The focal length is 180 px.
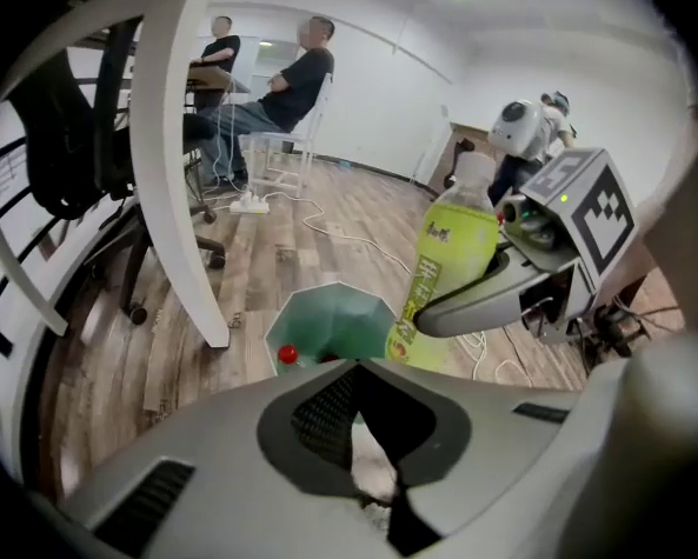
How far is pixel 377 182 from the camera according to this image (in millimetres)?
2180

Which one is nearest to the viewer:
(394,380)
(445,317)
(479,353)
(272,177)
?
(394,380)

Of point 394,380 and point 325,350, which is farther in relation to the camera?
point 325,350

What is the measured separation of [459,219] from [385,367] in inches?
4.13

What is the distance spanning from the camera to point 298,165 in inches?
72.28

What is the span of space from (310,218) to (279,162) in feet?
4.45

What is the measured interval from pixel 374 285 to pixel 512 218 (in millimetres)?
653

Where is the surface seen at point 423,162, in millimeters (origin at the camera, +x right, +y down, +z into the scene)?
(1358, -2137, 2741)

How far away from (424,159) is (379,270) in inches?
121.17

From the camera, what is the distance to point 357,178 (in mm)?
2062

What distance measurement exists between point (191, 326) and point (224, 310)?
0.11 metres

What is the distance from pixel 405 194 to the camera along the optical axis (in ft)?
7.14

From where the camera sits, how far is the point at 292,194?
3.905 ft

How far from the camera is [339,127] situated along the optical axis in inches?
81.27

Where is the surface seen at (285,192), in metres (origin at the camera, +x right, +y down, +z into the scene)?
(-0.472, -0.642, 1.186)

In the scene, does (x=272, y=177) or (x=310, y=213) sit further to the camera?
(x=272, y=177)

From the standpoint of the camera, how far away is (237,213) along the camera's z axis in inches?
33.52

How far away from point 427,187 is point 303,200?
289.7 centimetres

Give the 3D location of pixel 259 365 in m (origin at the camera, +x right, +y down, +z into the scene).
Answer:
(-0.239, 0.231, 0.423)

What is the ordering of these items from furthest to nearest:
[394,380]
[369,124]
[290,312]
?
[369,124] > [290,312] > [394,380]

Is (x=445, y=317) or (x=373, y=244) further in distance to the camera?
(x=373, y=244)

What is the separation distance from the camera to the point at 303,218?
995mm

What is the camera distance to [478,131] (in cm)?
183.8
